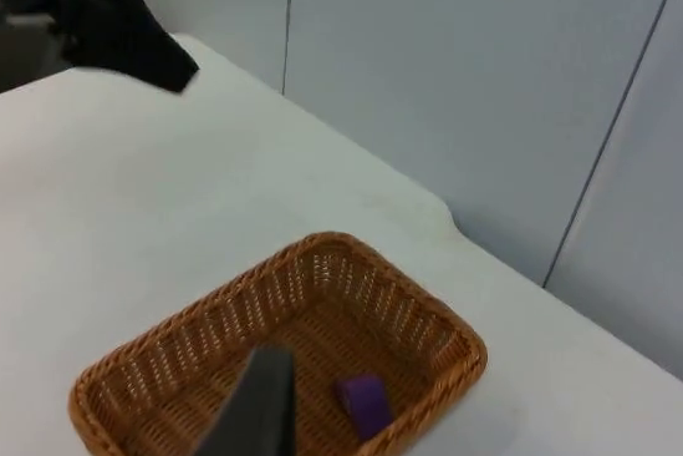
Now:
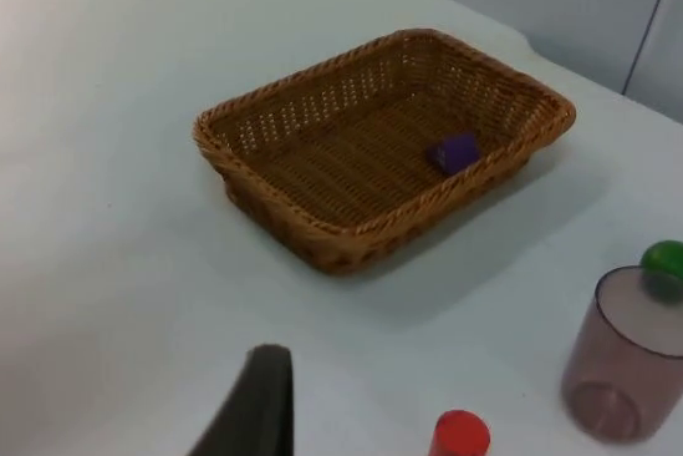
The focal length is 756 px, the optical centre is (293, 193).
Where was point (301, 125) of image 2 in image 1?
[199, 357]
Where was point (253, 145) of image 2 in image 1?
[143, 391]
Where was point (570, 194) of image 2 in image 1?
[483, 436]
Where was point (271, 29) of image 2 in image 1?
[183, 201]
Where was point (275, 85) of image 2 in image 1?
[167, 324]
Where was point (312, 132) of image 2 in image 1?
[213, 361]
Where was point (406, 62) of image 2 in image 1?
[317, 268]
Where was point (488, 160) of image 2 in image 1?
[390, 433]
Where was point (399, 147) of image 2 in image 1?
[306, 378]
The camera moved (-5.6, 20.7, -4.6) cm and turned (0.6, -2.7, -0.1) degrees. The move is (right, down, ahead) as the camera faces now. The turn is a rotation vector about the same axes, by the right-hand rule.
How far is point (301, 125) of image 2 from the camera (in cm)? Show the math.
Match in image 1: (199, 357)
Lens distortion: small
With the camera's turn undone = (199, 357) rotated by (-0.6, 2.7, 0.1) degrees = (235, 364)
Parallax in y = 364 - 125 = 239 px
Pixels from centre = 364 - 193 = 171 px
Depth = (focal length * move down - pixels from centre * move ahead) / parallax = (756 * 20.7 - 171 * (-4.6)) / 239 = (15649.2 - (-786.6)) / 239 = 16435.8 / 239 = 68.8 cm
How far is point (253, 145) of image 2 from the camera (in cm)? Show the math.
Match in image 1: (143, 391)
Lens distortion: small
With the camera's turn undone = (143, 391) rotated by (-0.6, 2.7, 0.1) degrees = (179, 398)
Parallax in y = 398 - 145 = 253 px
Pixels from centre = 398 - 193 = 205 px
Depth = (focal length * move down - pixels from centre * move ahead) / parallax = (756 * 20.7 - 205 * (-4.6)) / 253 = (15649.2 - (-943)) / 253 = 16592.2 / 253 = 65.6 cm
